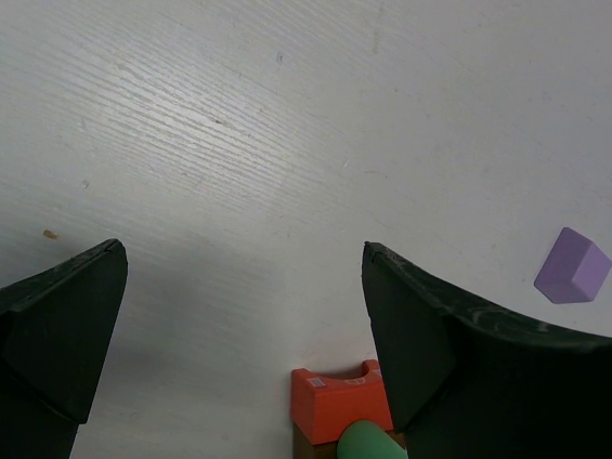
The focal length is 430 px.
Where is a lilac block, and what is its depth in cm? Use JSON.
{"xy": [572, 275], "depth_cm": 29.5}
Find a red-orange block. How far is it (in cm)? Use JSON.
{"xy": [326, 405], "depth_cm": 22.6}
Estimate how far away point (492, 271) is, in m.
0.300
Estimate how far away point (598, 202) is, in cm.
33.3
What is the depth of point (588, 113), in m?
0.324
